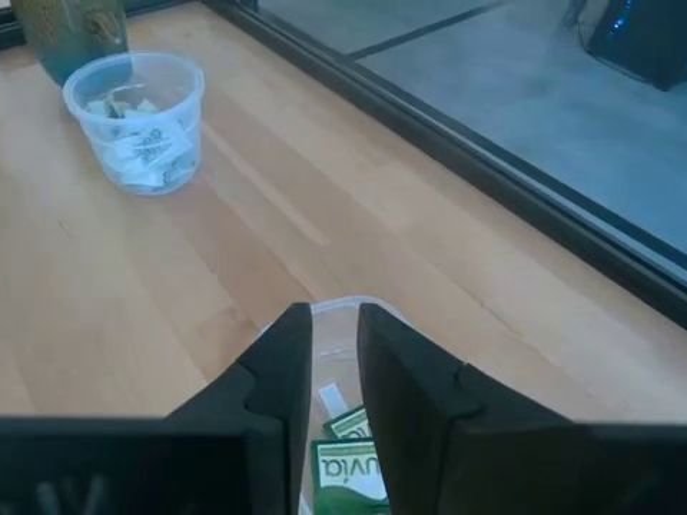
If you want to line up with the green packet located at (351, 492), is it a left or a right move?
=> Right.
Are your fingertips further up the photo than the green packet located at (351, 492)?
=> Yes.
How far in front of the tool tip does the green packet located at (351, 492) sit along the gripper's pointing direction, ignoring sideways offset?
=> 8.2 centimetres.
